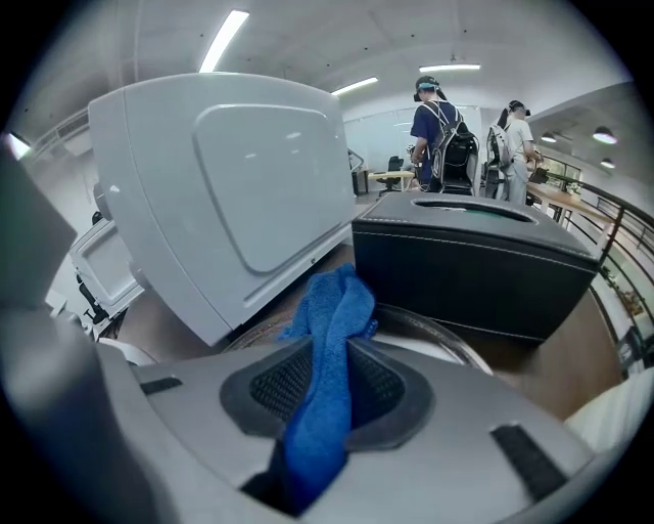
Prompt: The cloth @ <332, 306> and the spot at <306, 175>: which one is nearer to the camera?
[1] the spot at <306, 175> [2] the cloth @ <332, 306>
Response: 2

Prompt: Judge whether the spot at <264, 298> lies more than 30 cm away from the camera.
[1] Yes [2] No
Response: 2

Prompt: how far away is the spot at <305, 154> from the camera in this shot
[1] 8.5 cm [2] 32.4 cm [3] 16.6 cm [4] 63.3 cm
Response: 3

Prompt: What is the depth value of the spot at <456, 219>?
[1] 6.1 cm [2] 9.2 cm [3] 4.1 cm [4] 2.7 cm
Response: 2

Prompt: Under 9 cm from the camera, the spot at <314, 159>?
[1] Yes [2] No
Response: 2

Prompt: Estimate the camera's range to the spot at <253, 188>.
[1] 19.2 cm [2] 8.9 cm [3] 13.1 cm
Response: 3

